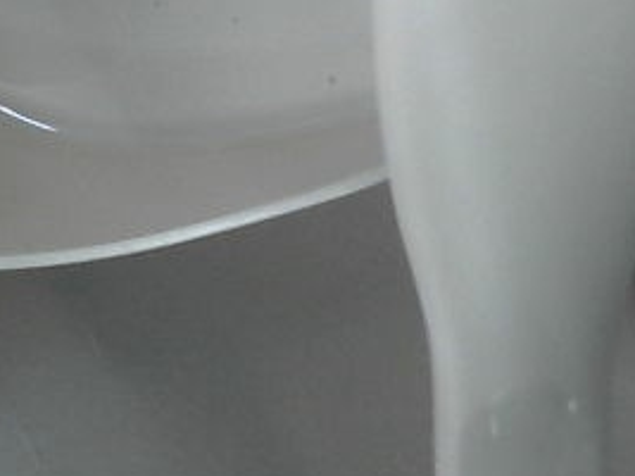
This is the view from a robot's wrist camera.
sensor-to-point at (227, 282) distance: 265 mm
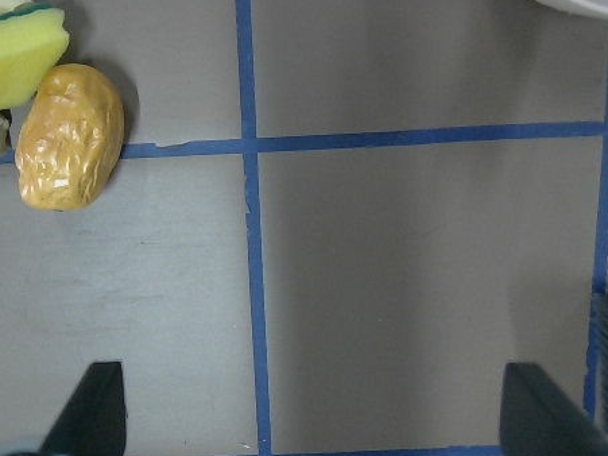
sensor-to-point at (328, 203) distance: 429 mm
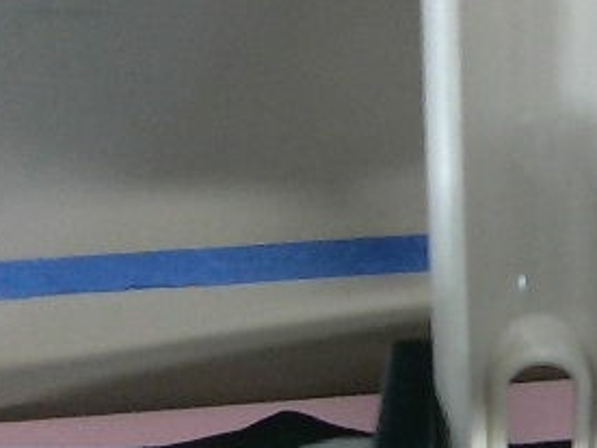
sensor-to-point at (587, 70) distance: 137 mm
